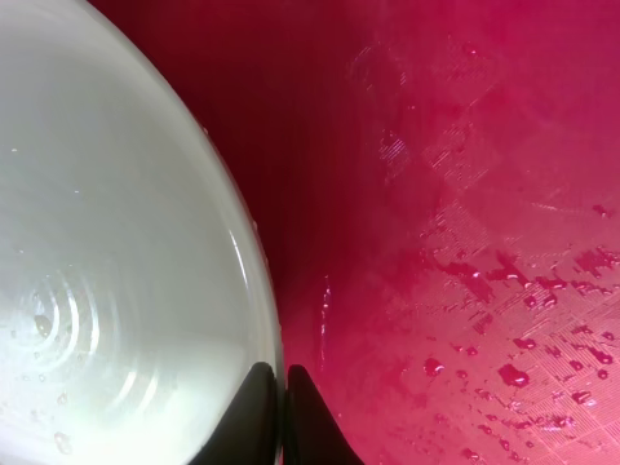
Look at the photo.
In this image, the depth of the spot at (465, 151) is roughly 9 cm.
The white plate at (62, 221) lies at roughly 11 cm from the camera.
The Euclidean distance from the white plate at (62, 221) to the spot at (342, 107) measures 8 cm.
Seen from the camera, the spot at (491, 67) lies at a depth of 9 cm.
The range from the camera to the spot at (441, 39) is 9 cm.
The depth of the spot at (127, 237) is 11 cm.
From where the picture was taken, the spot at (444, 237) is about 10 cm away.
